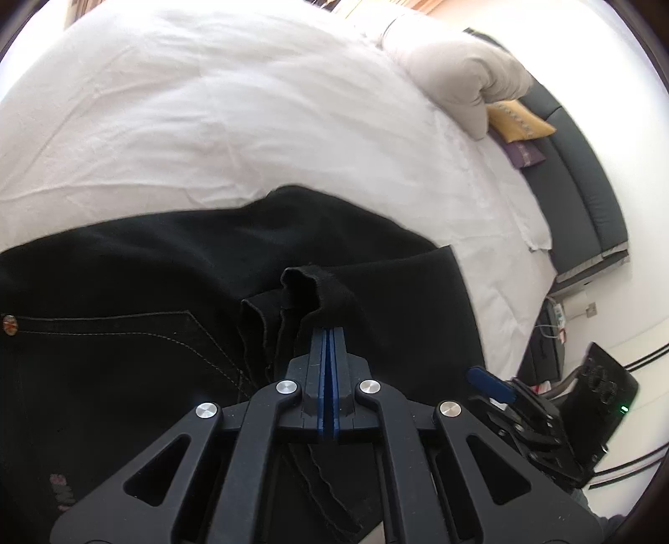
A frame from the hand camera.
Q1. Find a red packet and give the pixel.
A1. No red packet in this image.

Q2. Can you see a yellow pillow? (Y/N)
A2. Y.

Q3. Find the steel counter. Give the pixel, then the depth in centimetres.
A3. Not in view.

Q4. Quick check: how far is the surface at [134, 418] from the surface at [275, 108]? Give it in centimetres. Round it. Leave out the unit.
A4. 29

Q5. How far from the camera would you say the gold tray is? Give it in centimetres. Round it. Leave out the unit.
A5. Can't see any gold tray.

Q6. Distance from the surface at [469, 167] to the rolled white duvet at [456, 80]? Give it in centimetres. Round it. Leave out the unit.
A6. 40

